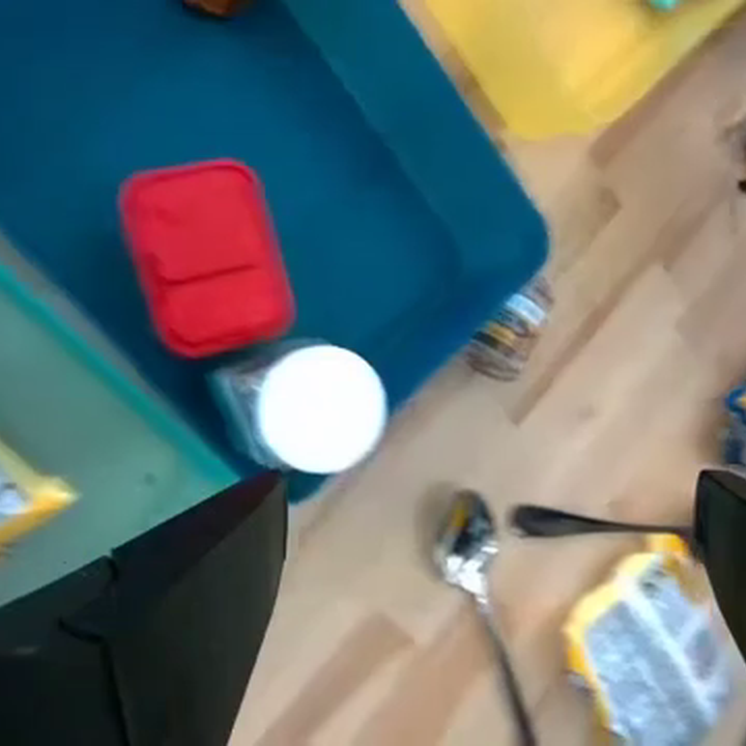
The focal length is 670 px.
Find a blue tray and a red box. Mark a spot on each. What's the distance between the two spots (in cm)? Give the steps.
Blue tray: pixel (54, 94), depth ≈ 28.8 cm
Red box: pixel (204, 245), depth ≈ 23.7 cm
Gap in the image plane ≈ 11.2 cm
Depth gap = 28.8 − 23.7 = 5.1 cm
Straight-line distance = √(gap in the image plane² + depth gap²) = √(11.2² + 5.1²) = 12.3 cm
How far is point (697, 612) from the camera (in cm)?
42.1
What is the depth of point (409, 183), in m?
0.36
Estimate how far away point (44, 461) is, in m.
0.29
